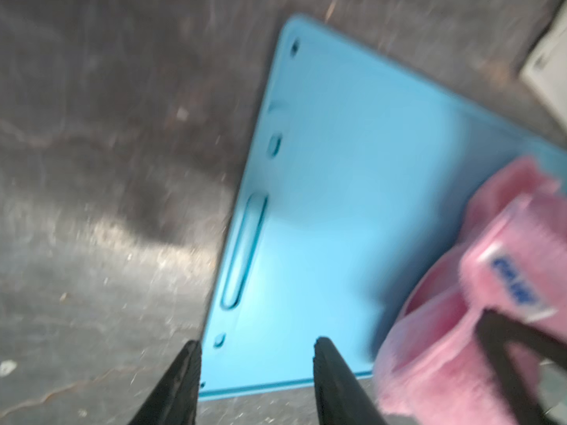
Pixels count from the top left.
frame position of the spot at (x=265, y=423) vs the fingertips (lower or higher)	lower
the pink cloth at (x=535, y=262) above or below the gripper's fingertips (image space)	above
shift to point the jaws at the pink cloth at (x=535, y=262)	12.5 cm right, then 1.6 cm up
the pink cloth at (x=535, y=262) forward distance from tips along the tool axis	3.1 cm
